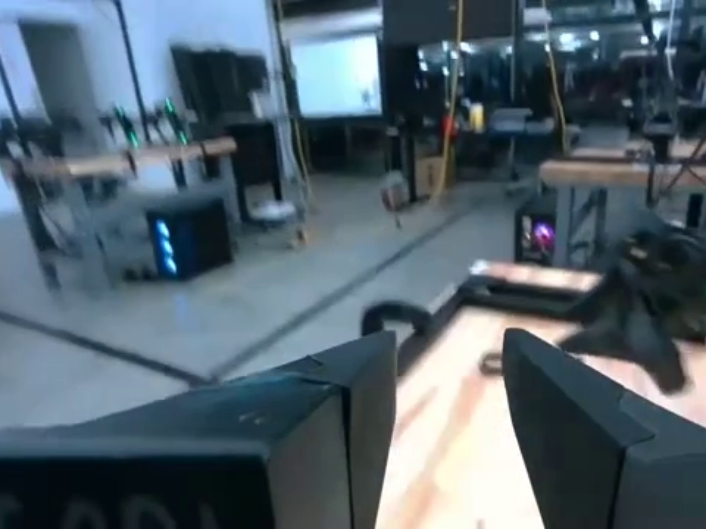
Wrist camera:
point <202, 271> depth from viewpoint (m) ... 3.52
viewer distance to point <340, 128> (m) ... 5.69
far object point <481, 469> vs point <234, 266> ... point <234, 266>
